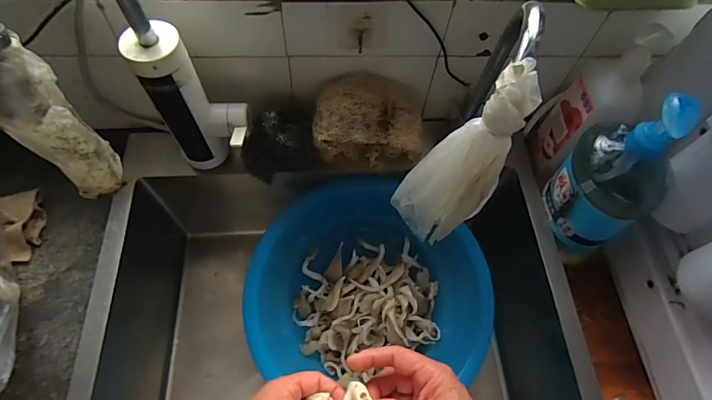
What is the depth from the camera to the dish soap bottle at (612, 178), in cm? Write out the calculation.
Opposite edges: (548, 218), (702, 111)
Physical span across the view ≈ 22.0 cm
Apparent span = √((702 − 548)² + (218 − 111)²) = 188 px
Focal length ≈ 410 px
Distance from the camera = focal length × physical span ÷ apparent span = 410 × 22.0 ÷ 188 = 48.0 cm
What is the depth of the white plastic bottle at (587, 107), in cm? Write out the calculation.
Opposite edges: (527, 139), (673, 36)
Physical span across the view ≈ 23.3 cm
Apparent span = √((673 − 527)² + (139 − 36)²) = 179 px
Distance from the camera = focal length × physical span ÷ apparent span = 410 × 23.3 ÷ 179 = 53.4 cm
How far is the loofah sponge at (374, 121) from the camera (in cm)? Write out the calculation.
Opposite edges: (311, 124), (422, 124)
Physical span across the view ≈ 15.4 cm
Apparent span = 422 − 311 = 111 px
Distance from the camera = focal length × physical span ÷ apparent span = 410 × 15.4 ÷ 111 = 56.9 cm
